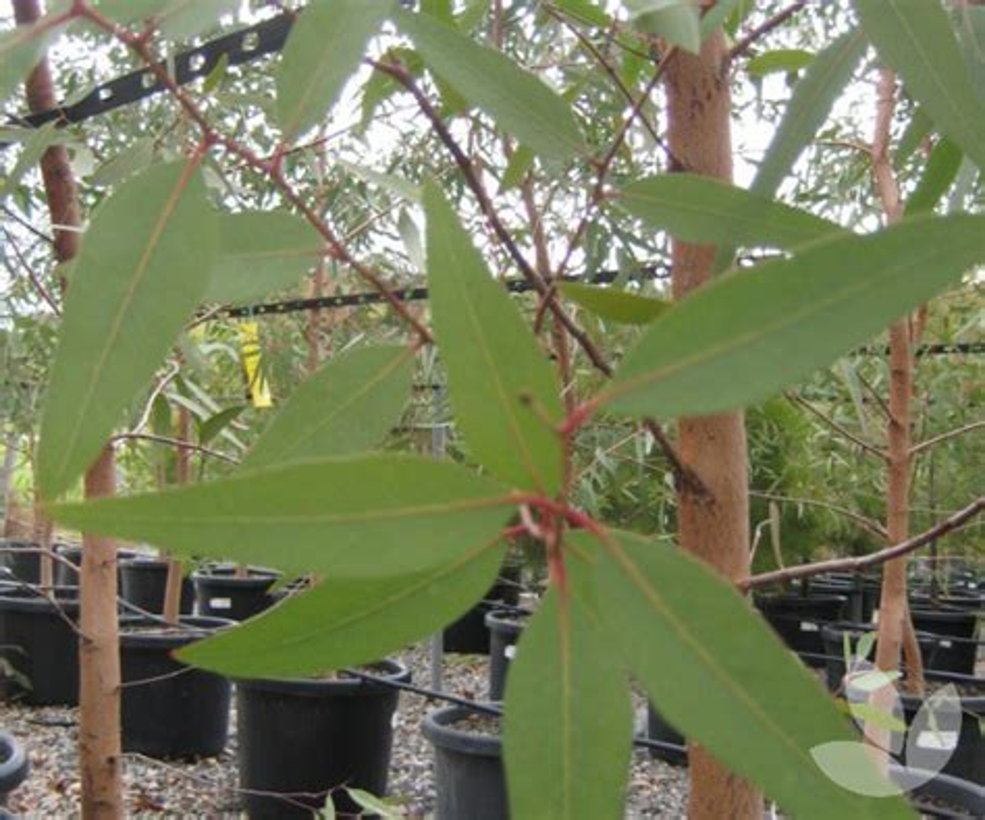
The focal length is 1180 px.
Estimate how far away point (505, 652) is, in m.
2.951
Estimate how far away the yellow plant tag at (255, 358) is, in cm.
222.7
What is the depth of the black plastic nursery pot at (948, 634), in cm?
322.3
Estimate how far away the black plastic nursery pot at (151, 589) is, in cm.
391.2
